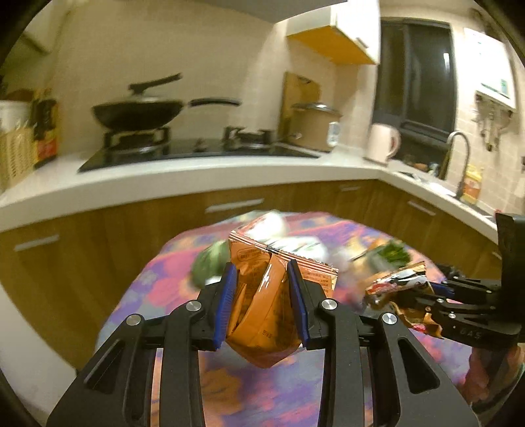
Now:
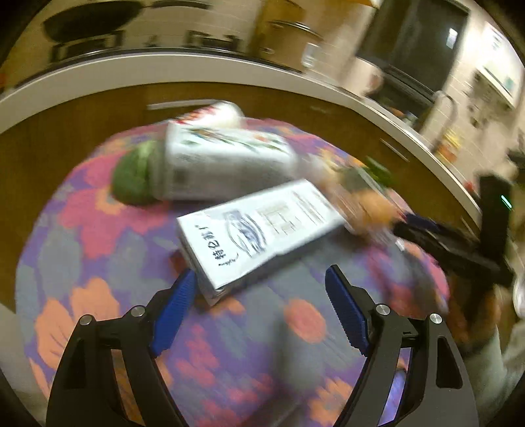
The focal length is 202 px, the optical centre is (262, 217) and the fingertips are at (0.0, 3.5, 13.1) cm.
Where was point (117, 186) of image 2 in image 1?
[197, 279]
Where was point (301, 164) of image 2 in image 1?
[332, 261]
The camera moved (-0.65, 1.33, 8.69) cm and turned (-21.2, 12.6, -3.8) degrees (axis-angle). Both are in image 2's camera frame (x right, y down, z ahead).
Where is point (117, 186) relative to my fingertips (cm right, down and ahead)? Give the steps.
In image 1: (197, 279)
Lens distortion: too large to triangulate
Depth ≈ 16.4 cm
Right of the camera ≈ -14.7 cm
Down from the camera ≈ -3.1 cm
Offset = (right, down, depth) - fingertips = (-14.7, -3.1, 16.4) - (0.0, 3.5, 13.1) = (-14.7, -6.6, 3.3) cm
Would the fingertips close on that exact spot? no
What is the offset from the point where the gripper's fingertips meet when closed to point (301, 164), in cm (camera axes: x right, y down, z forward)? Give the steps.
In image 1: (332, 261)
Lens distortion: too large to triangulate
Depth ≈ 21.4 cm
Right of the camera ≈ 4.3 cm
Down from the camera ≈ -5.8 cm
Offset = (right, down, depth) - fingertips = (4.3, -5.8, 21.4) - (0.0, 3.5, 13.1) = (4.3, -9.3, 8.3) cm
Would the fingertips close on that exact spot? no
